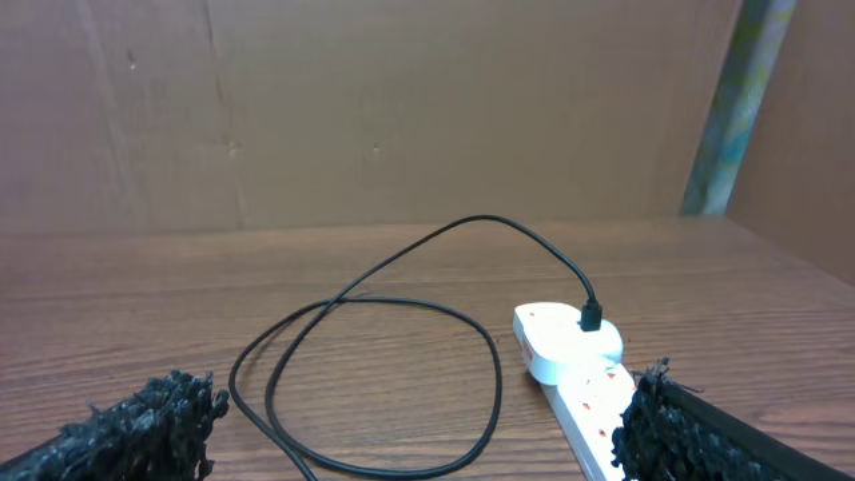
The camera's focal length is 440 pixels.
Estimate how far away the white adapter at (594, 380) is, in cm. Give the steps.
Physical size ≈ 6.0 cm
Endpoints: (550, 403), (623, 366)
Size in pixels = √((623 - 550)² + (403 - 366)²) = 82 px
Depth = focal length × physical size / size in pixels = 440 × 6.0 / 82 = 32.2 cm
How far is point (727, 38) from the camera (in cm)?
57.7
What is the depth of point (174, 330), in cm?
41.1
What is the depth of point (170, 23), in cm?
50.8
